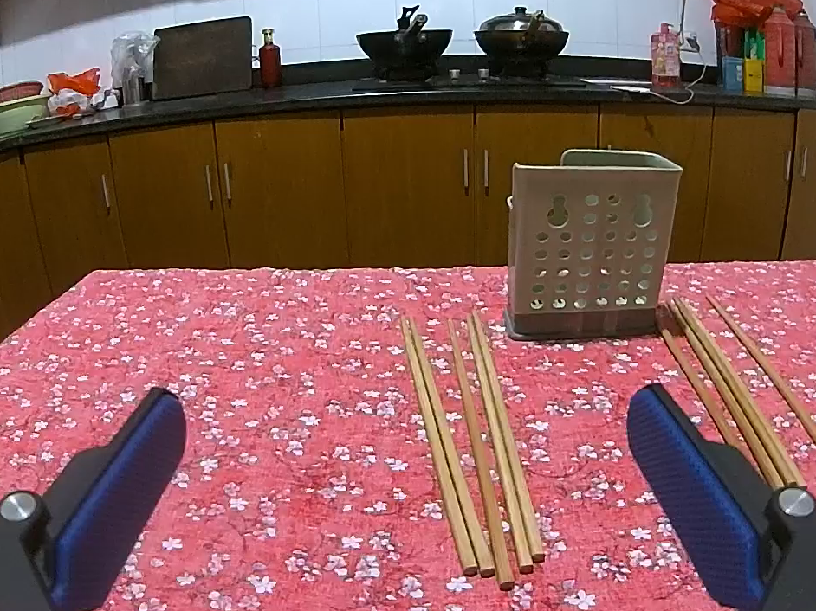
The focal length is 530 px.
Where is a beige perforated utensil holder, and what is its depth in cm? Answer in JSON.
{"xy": [592, 248], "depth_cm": 39.1}
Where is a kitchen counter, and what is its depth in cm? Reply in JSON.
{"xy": [412, 97], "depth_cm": 144.5}
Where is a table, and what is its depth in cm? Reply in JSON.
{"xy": [256, 547], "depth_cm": 22.6}
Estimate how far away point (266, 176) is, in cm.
150.8
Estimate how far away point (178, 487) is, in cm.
26.1
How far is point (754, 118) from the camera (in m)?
1.467
